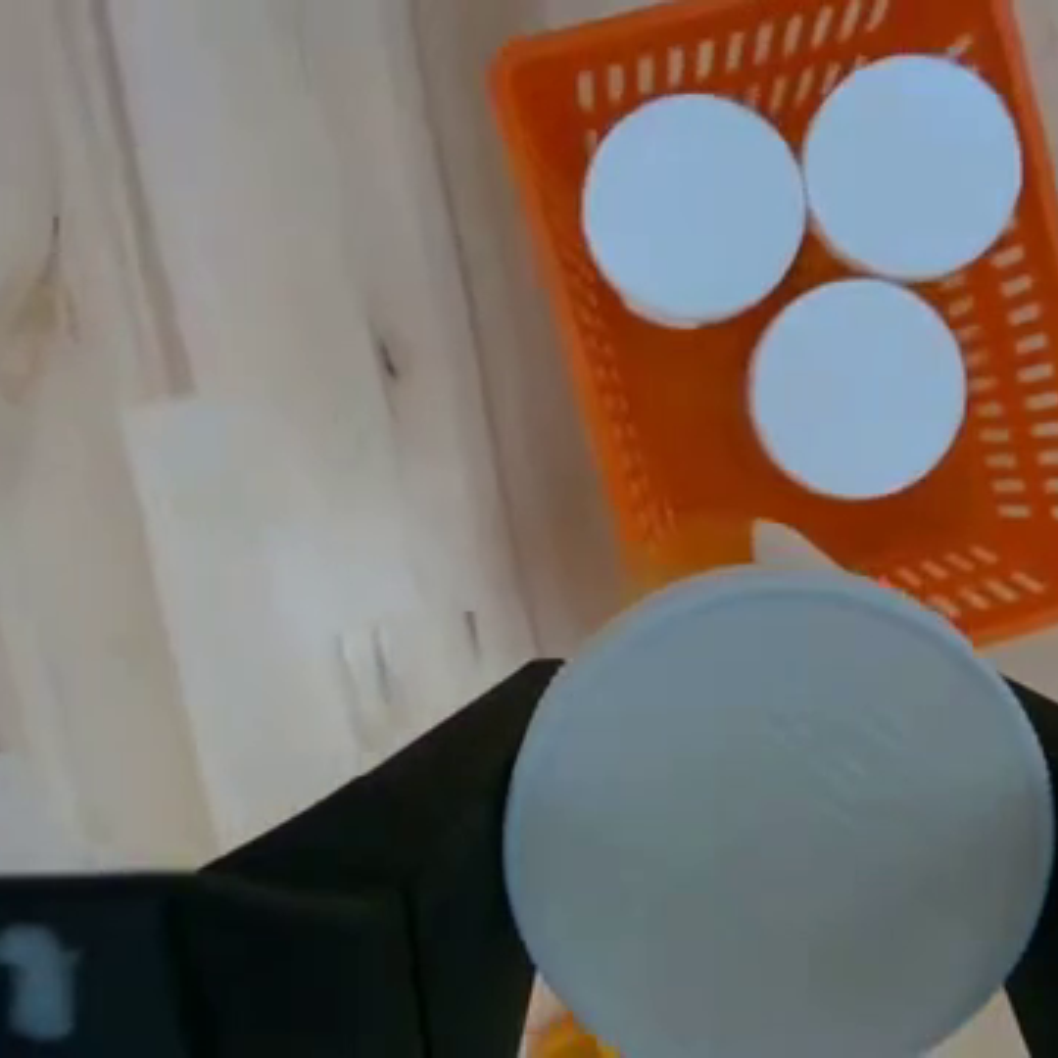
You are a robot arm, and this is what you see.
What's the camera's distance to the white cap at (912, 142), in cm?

19.3 centimeters.

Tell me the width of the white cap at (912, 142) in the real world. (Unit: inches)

1.8 inches.

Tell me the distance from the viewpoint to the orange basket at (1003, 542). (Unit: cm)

25.6 centimeters.

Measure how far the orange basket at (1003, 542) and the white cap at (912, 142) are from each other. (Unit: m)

0.110 meters.

